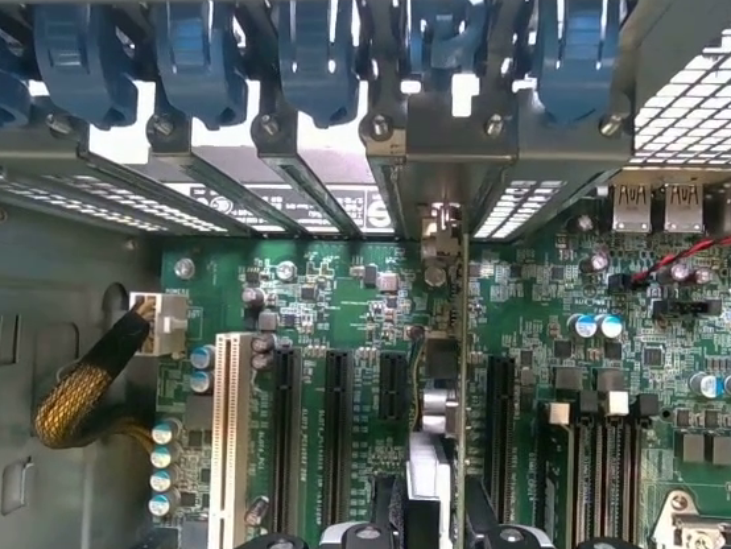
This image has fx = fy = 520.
### Looking at this photo, what's the depth of the green motherboard at <321, 302>?
0.207 metres.

### Estimate depth: the blue clips at <321, 52>.
0.082 metres.

### Which is nearer in depth, pixel <53, 120> or pixel <484, 320>?
Pixel <53, 120>.

### please estimate depth for pixel <656, 483>
0.187 metres.

### Compare the depth of pixel <222, 341> and pixel <279, 46>; which is closer to the camera?
Pixel <279, 46>.

### Work out how far pixel <714, 379> is from the camera's viewpoint.
0.179 metres.

### Range to pixel <506, 260>?
0.200 metres.

